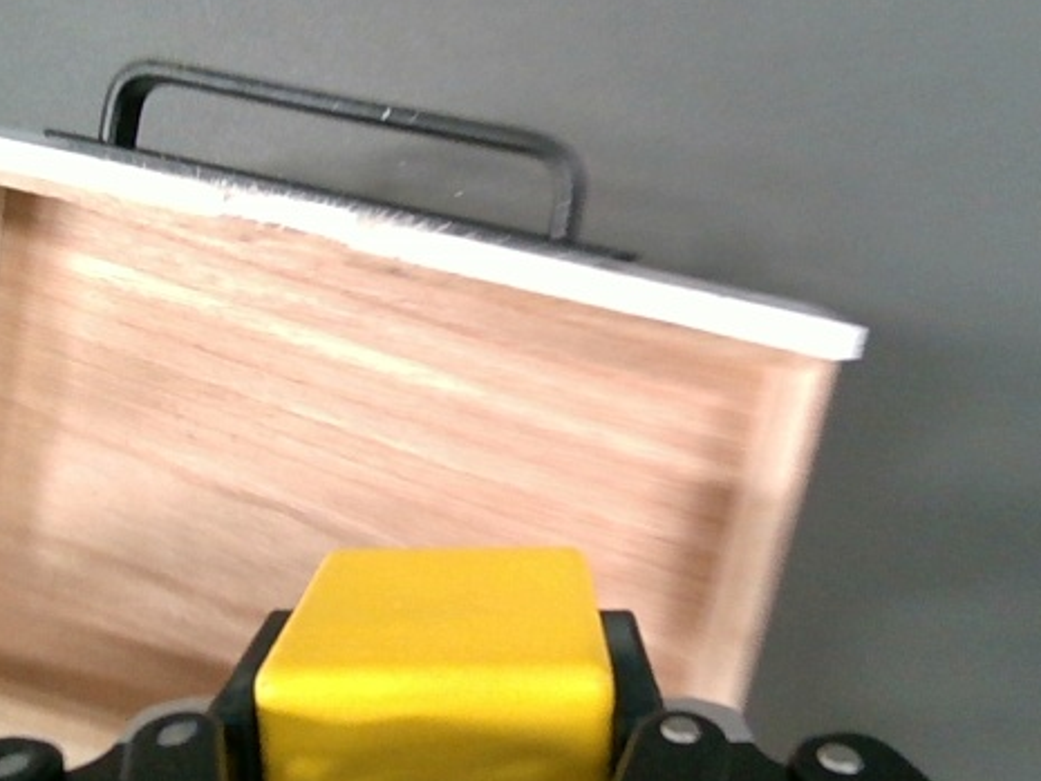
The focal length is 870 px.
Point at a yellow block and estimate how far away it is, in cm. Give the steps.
Pixel: (435, 681)
Edges: (260, 721), (610, 721)
Apparent size = 610 - 260 = 350 px
Physical size ~ 4.5 cm
Distance from the camera = focal length * physical size / apparent size = 870 * 4.5 / 350 = 11.2 cm
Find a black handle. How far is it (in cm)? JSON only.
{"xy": [142, 77], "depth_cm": 29.3}
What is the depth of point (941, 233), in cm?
36.8
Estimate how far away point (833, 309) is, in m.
0.384
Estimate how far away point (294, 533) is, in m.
0.342
